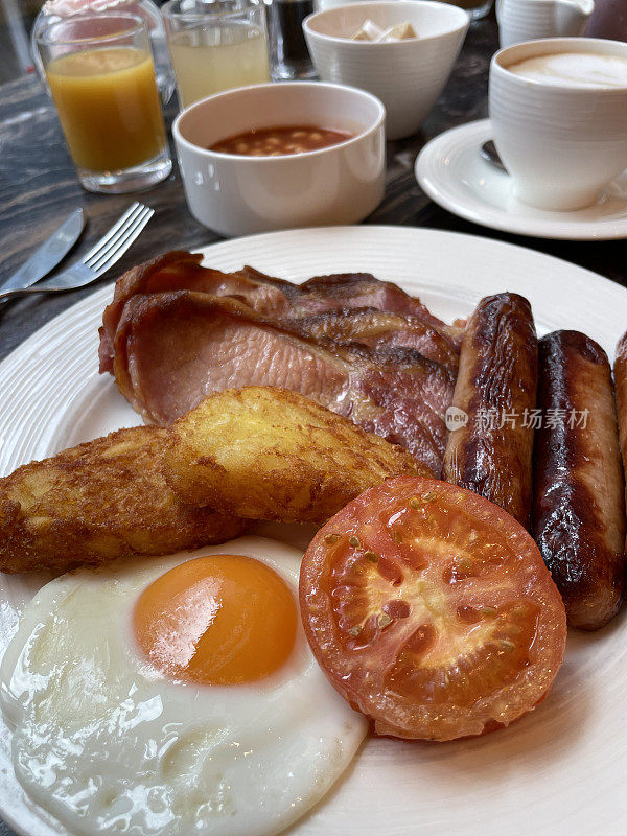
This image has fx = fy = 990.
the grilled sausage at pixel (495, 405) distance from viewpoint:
0.289 m
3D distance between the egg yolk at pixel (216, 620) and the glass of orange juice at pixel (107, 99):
0.271 m
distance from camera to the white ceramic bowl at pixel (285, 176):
0.388 m
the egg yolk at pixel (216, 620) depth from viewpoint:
0.261 m
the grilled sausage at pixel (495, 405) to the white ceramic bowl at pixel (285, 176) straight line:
0.149 m
